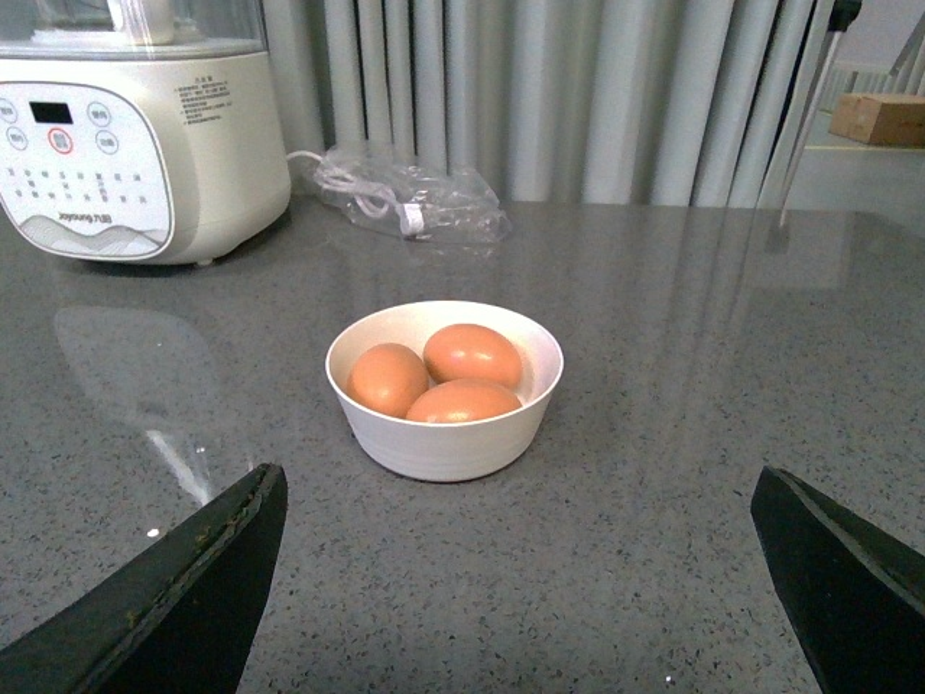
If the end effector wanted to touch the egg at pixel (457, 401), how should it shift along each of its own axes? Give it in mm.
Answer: Using the gripper's own axes, the move from the fingertips to the egg at pixel (457, 401) is 11 mm to the left, 80 mm down and 140 mm forward.
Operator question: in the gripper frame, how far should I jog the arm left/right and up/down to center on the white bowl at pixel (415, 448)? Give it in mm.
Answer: It's 30 mm to the left and 94 mm down.
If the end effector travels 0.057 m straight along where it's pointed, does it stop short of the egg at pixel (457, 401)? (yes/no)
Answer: yes
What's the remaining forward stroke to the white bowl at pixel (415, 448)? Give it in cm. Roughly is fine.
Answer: About 12 cm.
